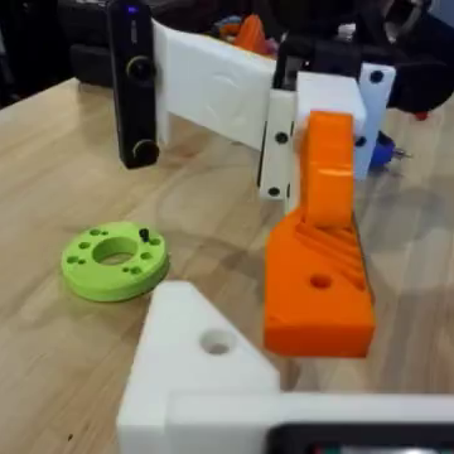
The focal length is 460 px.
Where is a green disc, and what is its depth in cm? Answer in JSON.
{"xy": [116, 256], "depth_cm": 42.1}
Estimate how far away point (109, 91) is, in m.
0.737
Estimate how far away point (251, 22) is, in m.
0.735
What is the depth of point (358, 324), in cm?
15.2
